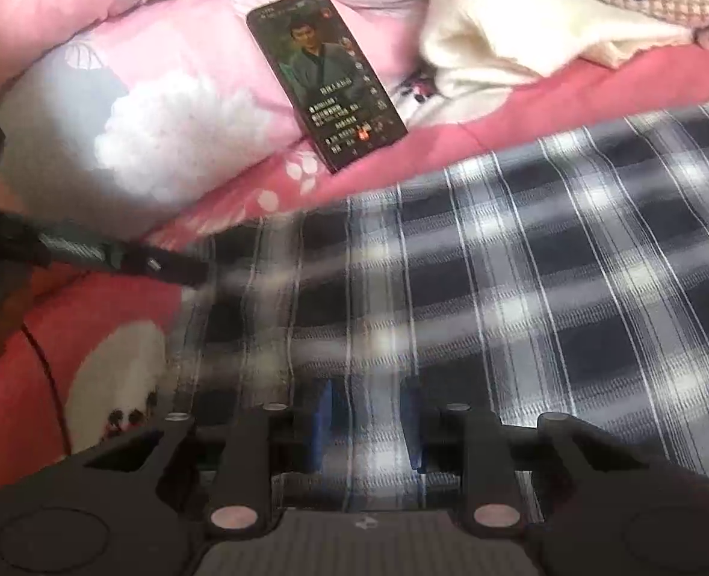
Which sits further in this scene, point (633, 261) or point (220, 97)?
point (220, 97)

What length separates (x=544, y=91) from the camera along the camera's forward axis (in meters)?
0.295

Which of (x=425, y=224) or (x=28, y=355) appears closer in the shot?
(x=425, y=224)

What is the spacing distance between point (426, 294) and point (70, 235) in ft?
0.580

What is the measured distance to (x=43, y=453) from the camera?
0.769ft

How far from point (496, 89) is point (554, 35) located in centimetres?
6.6

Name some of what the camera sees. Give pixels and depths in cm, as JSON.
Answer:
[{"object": "phone", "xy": [328, 78], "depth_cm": 32.2}, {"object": "plaid garment", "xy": [580, 259], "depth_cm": 19.2}]

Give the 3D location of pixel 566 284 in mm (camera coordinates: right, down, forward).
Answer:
(95, -1, 187)

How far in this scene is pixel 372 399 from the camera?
19.1cm

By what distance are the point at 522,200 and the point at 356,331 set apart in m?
0.112

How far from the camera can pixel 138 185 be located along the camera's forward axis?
31.8cm

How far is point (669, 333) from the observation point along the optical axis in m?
0.153

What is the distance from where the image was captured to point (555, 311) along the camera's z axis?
0.597ft

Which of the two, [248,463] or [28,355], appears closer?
[248,463]

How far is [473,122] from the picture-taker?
0.996 ft

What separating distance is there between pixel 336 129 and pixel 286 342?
0.180m

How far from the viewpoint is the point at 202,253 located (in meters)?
0.289

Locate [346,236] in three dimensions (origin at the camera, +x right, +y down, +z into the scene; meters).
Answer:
(-0.005, -0.030, 0.259)
